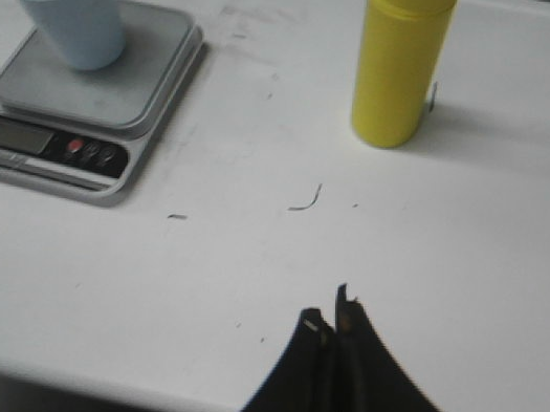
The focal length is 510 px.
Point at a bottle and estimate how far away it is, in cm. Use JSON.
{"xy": [412, 1], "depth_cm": 33.8}
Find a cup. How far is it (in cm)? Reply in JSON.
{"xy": [69, 2], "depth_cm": 38.0}
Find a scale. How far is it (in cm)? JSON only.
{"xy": [73, 132], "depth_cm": 43.7}
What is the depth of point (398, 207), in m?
0.440
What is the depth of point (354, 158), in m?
0.464
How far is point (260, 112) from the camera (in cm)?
48.7
